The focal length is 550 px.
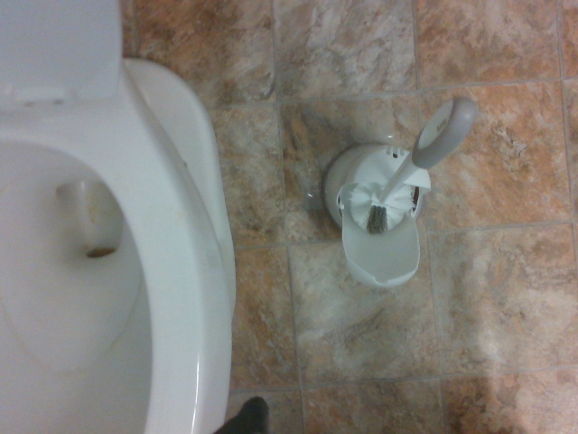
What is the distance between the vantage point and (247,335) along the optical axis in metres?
0.74

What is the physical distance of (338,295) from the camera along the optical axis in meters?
0.74

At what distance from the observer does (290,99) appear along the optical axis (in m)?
0.76

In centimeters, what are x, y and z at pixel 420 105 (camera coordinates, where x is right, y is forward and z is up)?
(17.8, 75.1, 14.3)

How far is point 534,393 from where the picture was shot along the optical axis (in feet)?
2.41

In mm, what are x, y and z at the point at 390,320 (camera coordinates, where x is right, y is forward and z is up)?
(136, 742, -149)

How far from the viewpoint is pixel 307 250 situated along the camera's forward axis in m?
0.75

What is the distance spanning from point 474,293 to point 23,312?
55.0 centimetres

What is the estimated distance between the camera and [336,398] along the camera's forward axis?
0.74 metres

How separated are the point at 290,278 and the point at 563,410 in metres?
0.40

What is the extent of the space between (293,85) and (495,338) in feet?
1.43

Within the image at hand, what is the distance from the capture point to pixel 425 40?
754 mm

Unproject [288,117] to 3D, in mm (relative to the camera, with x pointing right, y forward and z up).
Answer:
(-2, 755, 127)

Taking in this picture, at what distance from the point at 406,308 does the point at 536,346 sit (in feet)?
0.58

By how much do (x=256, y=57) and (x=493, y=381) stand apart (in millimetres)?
541

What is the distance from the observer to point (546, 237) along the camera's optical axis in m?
0.74

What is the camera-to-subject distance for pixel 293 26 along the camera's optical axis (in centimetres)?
75.7

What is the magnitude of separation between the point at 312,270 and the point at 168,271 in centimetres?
38.1
